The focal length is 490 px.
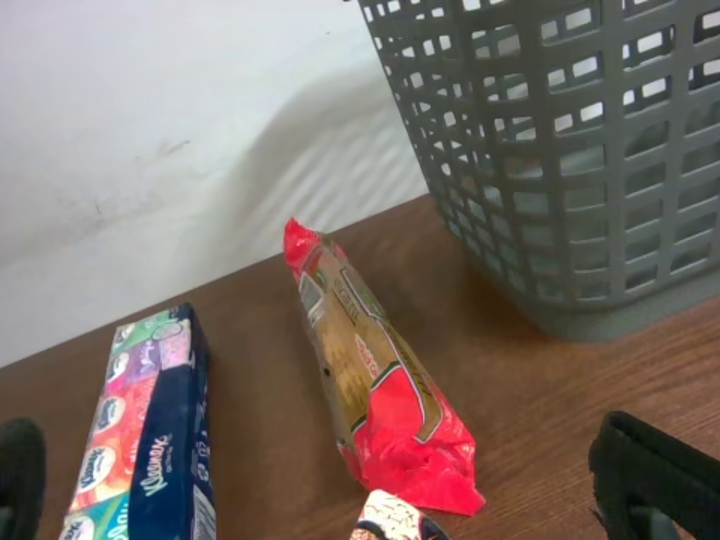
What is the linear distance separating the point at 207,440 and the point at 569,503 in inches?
9.34

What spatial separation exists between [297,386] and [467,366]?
0.137 meters

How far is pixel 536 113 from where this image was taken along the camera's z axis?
9.19 inches

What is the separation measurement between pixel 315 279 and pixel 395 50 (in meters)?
0.192

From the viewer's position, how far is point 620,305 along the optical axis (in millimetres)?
317

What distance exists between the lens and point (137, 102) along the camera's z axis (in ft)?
1.703

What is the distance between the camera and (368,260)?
1.792 feet

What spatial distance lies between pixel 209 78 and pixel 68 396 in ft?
1.204

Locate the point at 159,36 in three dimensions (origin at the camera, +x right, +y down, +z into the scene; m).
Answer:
(-0.209, -0.244, 0.501)

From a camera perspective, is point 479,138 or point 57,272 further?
point 57,272

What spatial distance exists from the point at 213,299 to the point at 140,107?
228 mm

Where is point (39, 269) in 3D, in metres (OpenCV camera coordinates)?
(-0.376, -0.001, 0.558)

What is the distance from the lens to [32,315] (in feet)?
1.892

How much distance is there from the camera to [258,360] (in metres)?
0.443

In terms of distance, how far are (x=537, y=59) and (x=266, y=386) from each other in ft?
1.031

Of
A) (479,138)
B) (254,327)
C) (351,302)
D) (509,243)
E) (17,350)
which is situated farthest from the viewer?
(17,350)

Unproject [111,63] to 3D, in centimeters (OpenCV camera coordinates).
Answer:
(-25.9, -21.5, 49.9)

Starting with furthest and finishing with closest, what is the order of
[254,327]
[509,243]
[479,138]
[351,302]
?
[254,327] > [351,302] > [509,243] > [479,138]

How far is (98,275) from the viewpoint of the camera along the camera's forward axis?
1.903 ft

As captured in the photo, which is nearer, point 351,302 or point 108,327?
point 351,302

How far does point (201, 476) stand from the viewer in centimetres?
30.0

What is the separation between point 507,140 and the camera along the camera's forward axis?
0.868 feet

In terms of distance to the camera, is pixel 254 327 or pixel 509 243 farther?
pixel 254 327
